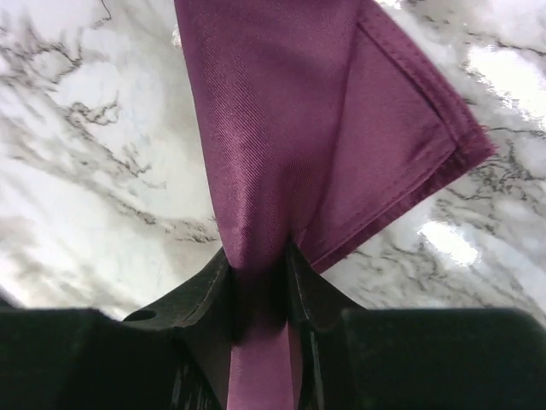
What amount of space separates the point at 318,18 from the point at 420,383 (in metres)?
0.106

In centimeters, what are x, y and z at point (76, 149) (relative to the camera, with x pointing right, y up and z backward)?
(-9.9, 2.9, -16.5)

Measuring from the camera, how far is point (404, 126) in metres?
0.117

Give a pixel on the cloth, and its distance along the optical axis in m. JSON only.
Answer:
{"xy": [281, 111], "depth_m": 0.109}

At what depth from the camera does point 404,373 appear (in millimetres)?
30

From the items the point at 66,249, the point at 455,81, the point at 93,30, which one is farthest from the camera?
the point at 66,249

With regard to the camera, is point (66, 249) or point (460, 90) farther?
point (66, 249)

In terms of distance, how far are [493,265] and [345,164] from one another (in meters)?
0.070

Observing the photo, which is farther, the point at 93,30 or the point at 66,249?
the point at 66,249

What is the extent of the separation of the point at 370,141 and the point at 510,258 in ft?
0.227

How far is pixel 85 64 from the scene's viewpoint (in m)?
0.140

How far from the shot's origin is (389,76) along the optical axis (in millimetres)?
112

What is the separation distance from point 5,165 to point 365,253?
0.204m

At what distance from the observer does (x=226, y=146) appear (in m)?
0.109

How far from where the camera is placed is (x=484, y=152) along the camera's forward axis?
0.113 m

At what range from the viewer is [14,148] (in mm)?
182

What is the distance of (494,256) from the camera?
12.7cm

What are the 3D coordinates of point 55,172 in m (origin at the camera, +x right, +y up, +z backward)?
(-0.119, 0.019, -0.179)
